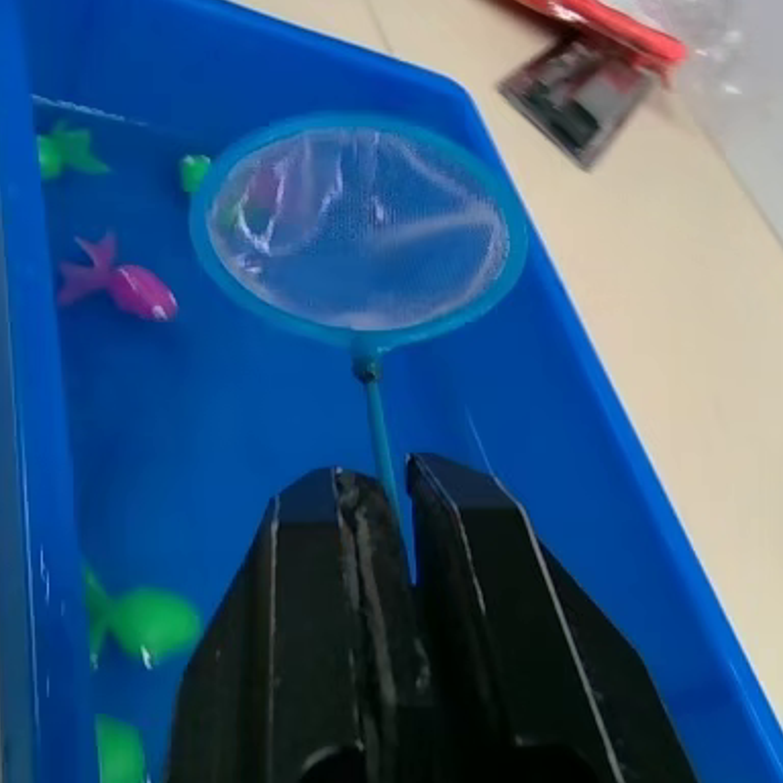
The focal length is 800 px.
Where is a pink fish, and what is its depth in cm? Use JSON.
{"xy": [133, 286], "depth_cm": 26.0}
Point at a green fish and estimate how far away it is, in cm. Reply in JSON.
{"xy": [64, 149], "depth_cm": 28.5}
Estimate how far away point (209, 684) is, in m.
0.06
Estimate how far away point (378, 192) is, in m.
0.19
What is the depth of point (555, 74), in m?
0.60
